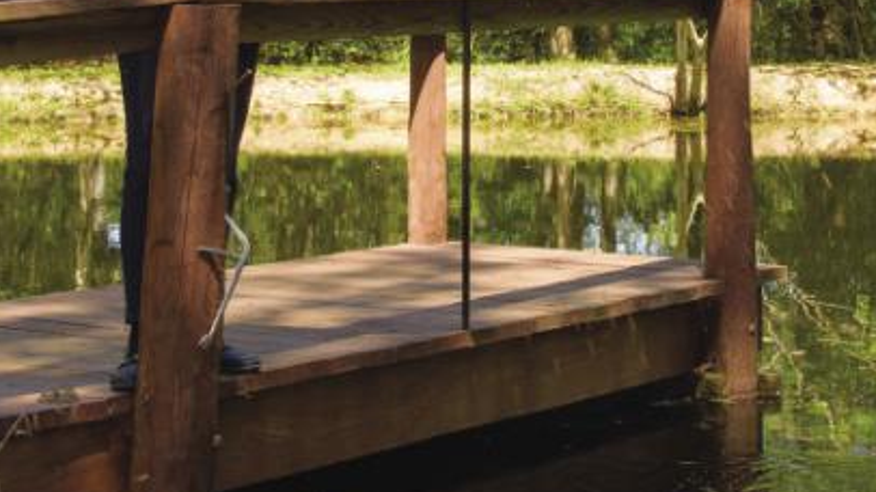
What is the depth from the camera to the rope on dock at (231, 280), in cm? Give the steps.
Opposite edges: (226, 216), (225, 348)
True size across the line of sight ≈ 27.7 cm
Size in pixels = √((226 - 225)² + (348 - 216)²) = 132 px
Focal length ≈ 2140 px
Depth = focal length × true size / size in pixels = 2140 × 27.7 / 132 = 449.1 cm
